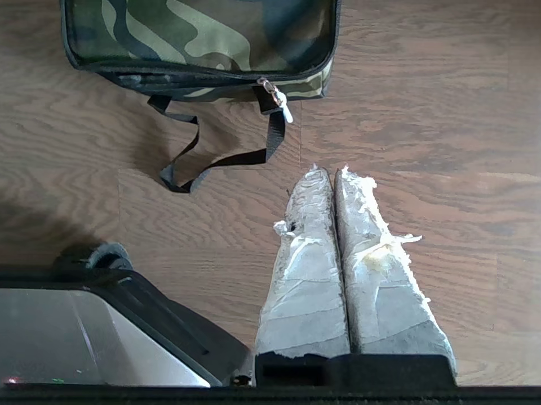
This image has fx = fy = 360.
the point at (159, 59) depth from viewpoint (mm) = 426
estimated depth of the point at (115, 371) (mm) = 376
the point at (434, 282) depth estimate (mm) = 565
